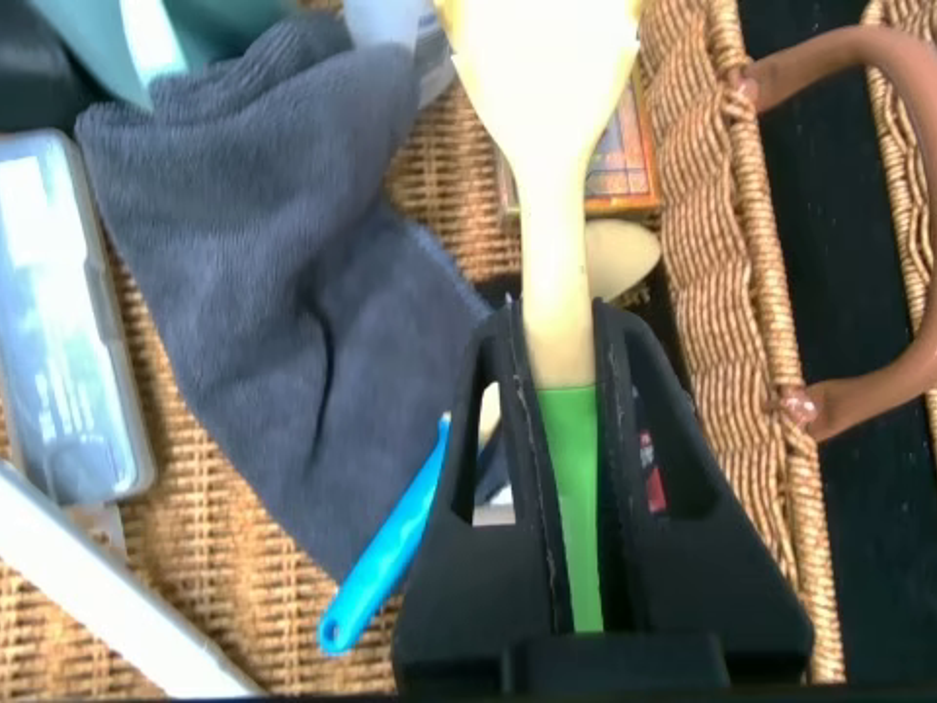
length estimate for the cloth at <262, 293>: 12.8 cm
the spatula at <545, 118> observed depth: 10.3 cm
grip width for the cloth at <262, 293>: 9.1 cm
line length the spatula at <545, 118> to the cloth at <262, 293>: 10.0 cm
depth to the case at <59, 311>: 20.3 cm
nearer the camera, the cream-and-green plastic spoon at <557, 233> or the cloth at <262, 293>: the cream-and-green plastic spoon
